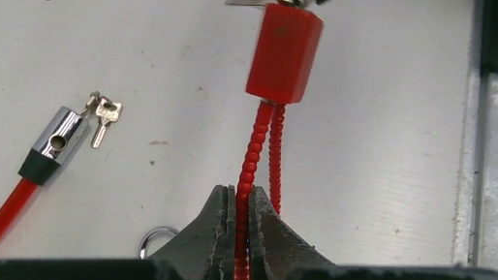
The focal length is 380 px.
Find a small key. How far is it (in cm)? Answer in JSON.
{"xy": [108, 109], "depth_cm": 30.7}
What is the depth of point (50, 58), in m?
0.329
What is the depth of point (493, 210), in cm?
28.3
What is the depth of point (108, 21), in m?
0.340
